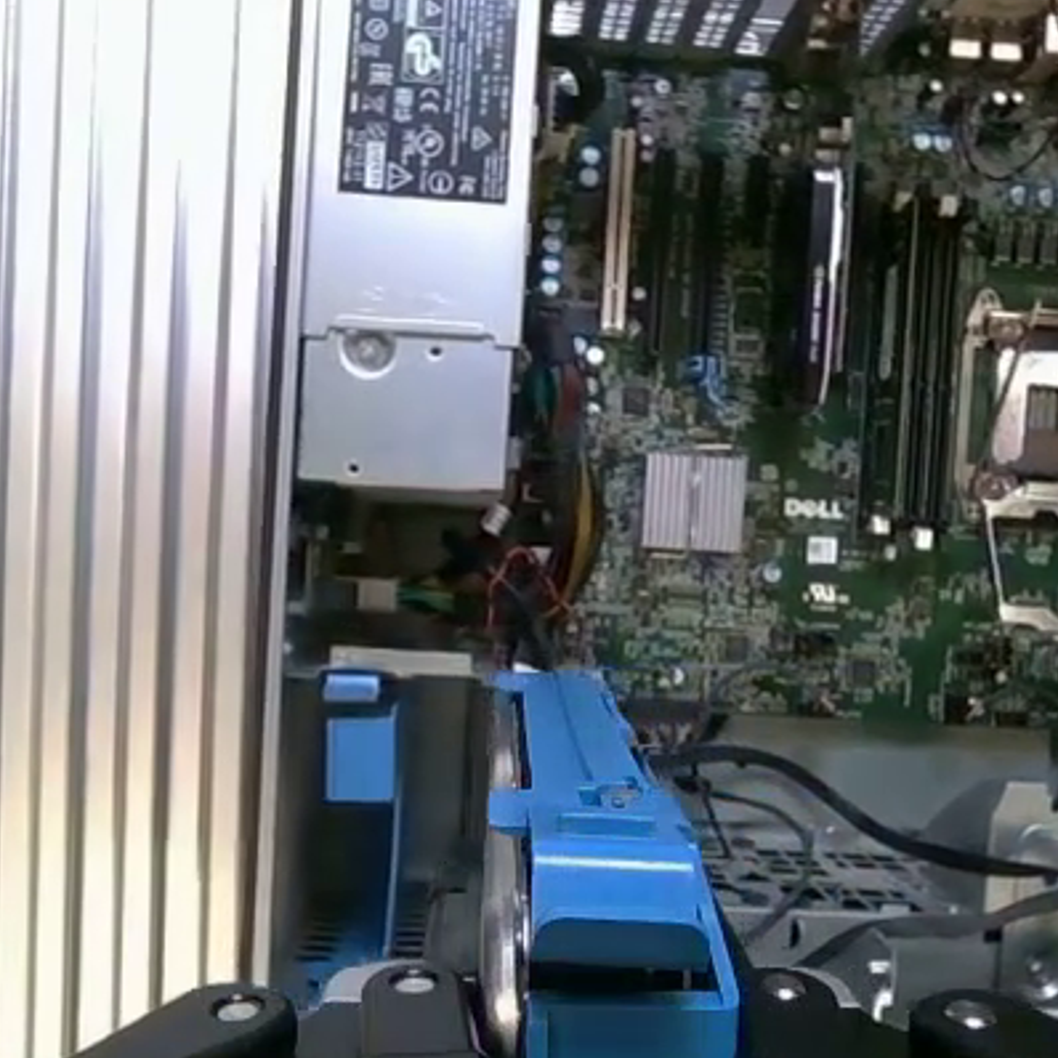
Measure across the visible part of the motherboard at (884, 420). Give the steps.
Physical span ≈ 28.6 cm
Opposite edges: (874, 718), (897, 76)
Apparent span = sqrt((897 - 874)^2 + (718 - 76)^2) = 642 px
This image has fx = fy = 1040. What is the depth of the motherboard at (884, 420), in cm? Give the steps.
Distance from the camera = focal length * physical span / apparent span = 1040 * 28.6 / 642 = 46.3 cm
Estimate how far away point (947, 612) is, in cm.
46.7
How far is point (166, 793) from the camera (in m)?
0.49
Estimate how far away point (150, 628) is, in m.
0.48
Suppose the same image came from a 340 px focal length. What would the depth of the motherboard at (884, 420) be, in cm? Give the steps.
Distance from the camera = focal length * physical span / apparent span = 340 * 28.6 / 642 = 15.1 cm
